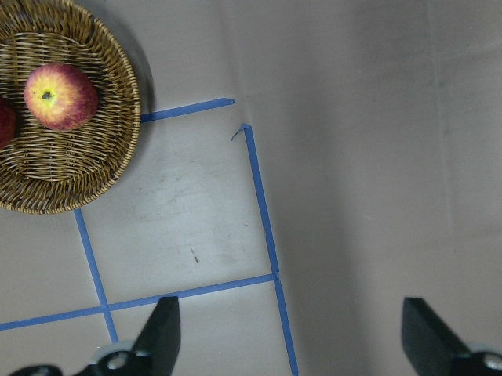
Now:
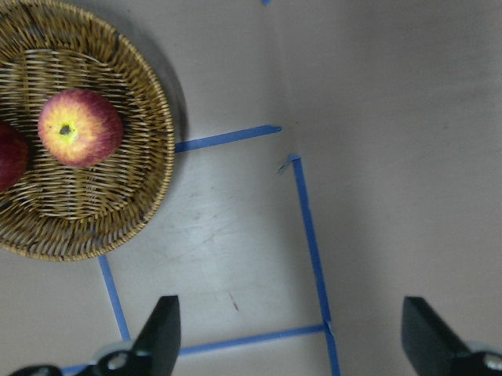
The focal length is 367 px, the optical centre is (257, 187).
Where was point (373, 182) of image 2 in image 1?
[313, 148]
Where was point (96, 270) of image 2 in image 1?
[73, 227]
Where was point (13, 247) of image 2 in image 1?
[1, 202]
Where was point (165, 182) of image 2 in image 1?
[132, 143]
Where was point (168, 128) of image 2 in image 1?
[135, 97]
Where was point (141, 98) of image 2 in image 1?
[114, 73]
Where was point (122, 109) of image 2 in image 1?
[98, 83]
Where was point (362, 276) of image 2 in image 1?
[306, 232]
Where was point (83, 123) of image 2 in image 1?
[62, 89]
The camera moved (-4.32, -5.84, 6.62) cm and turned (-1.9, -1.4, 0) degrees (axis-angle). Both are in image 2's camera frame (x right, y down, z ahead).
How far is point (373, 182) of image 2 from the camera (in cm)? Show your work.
Same point in image 1: (313, 148)
Lens distortion: small
Without the rotation = (313, 148) rotated by (1.9, 1.4, 0) degrees = (322, 135)
Disparity in x = 322 - 373 = -51 px
Pixels from centre = 322 - 257 = 65 px
Depth = (focal length * move right - pixels from centre * move ahead) / disparity = (367 * (-4.32) - 65 * 6.62) / (-51) = (-1585.44 - 430.3) / (-51) = -2015.74 / (-51) = 39.5 cm
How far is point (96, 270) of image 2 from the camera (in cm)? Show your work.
Same point in image 1: (73, 227)
Lens distortion: small
Without the rotation = (73, 227) rotated by (1.9, 1.4, 0) degrees = (85, 214)
Disparity in y = 214 - 270 = -56 px
Pixels from centre = 214 - 187 = 27 px
Depth = (focal length * move down - pixels from centre * move ahead) / disparity = (367 * (-5.84) - 27 * 6.62) / (-56) = (-2143.28 - 178.74) / (-56) = -2322.02 / (-56) = 41.5 cm
